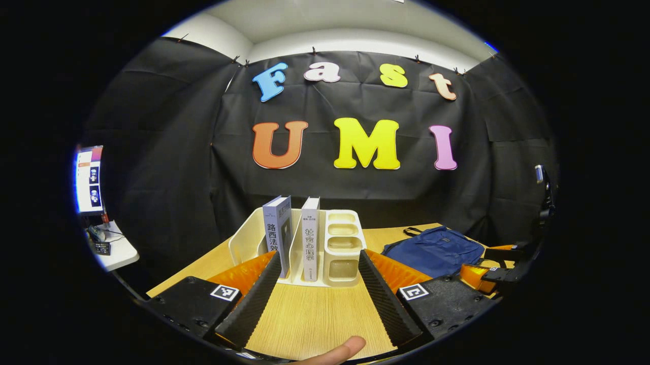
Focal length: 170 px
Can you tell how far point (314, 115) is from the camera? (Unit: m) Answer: 0.746
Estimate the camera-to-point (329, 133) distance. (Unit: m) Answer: 0.747
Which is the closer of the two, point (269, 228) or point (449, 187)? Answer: point (269, 228)
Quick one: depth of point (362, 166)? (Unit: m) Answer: 0.748
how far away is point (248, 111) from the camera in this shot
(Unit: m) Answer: 0.745
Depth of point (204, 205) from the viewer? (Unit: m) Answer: 0.689
